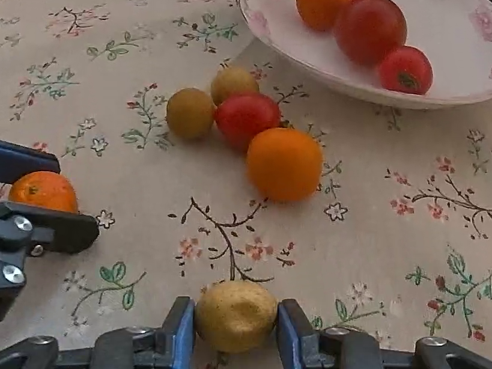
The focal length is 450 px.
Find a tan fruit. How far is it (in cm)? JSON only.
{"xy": [234, 318], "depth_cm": 13.1}
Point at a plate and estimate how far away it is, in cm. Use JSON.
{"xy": [471, 44], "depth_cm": 25.8}
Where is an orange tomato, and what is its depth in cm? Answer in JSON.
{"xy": [50, 190], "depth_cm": 17.7}
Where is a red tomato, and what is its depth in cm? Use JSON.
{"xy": [404, 71], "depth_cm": 20.7}
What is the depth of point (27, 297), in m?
0.175
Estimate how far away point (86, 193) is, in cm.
20.6
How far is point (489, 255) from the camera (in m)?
0.179
